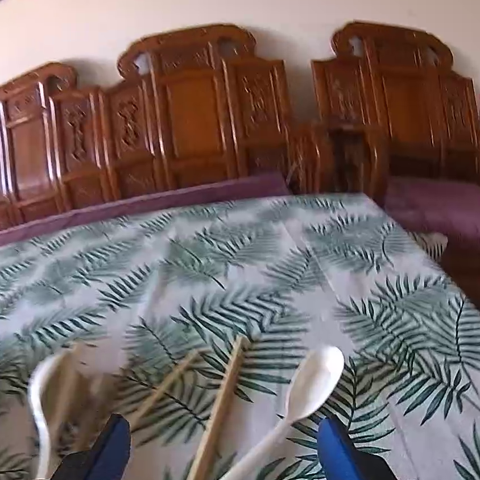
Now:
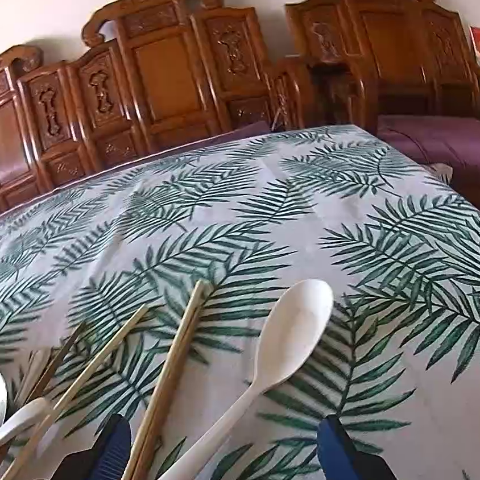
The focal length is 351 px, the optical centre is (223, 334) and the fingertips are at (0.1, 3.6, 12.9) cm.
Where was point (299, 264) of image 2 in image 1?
[316, 329]
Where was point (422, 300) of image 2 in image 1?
[405, 365]
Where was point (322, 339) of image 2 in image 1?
[334, 390]
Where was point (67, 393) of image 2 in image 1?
[136, 413]
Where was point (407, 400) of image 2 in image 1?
[389, 434]
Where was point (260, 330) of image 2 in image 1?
[289, 380]
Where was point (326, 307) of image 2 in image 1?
[339, 368]
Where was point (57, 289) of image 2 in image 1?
[108, 322]
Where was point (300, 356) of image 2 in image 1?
[318, 401]
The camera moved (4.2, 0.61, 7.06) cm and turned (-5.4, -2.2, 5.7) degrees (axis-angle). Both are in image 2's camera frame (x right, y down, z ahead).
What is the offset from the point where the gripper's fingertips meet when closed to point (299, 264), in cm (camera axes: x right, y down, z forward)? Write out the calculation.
Same point in image 1: (316, 329)
Lens distortion: small
With the camera's turn undone = (316, 329) rotated by (5.4, 2.2, -5.7) degrees = (329, 285)
Disparity in x = 329 − 299 = 30 px
Pixels from centre = 329 − 223 = 106 px
Depth = (focal length × move right − pixels from centre × move ahead) / disparity = (351 × 4.2 − 106 × 7.06) / 30 = (1474.2 − 748.36) / 30 = 725.84 / 30 = 24.2 cm
Right of the camera ≈ 5.4 cm
Down from the camera ≈ -5.0 cm
Offset = (right, down, depth) − fingertips = (5.4, -5.0, 24.2) − (0.1, 3.6, 12.9) = (5.3, -8.6, 11.3) cm
Would closing now pinch that exact spot? no
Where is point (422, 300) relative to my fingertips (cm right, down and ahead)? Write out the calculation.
Same point in image 1: (405, 365)
Lens distortion: too large to triangulate
Depth by eye ≈ 18.5 cm
Right of the camera ≈ 11.9 cm
Down from the camera ≈ -2.0 cm
Offset = (right, down, depth) − fingertips = (11.9, -2.0, 18.5) − (0.1, 3.6, 12.9) = (11.8, -5.6, 5.6) cm
Would closing now pinch that exact spot? no
